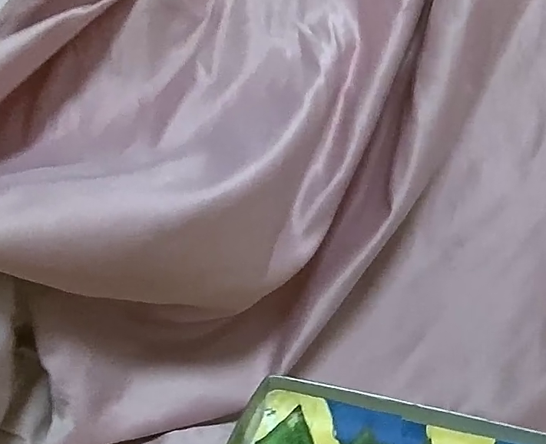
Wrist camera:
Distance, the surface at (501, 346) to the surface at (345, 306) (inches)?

5.9 inches

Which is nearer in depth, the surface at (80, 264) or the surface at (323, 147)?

The surface at (80, 264)

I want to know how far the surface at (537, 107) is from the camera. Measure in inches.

19.6 inches

